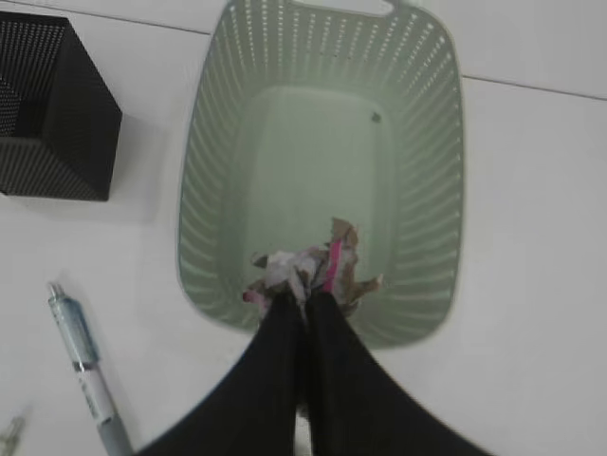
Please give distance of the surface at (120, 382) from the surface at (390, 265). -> 7.7 inches
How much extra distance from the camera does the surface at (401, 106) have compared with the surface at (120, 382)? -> 2.1 inches
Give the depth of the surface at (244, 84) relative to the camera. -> 13.5 inches
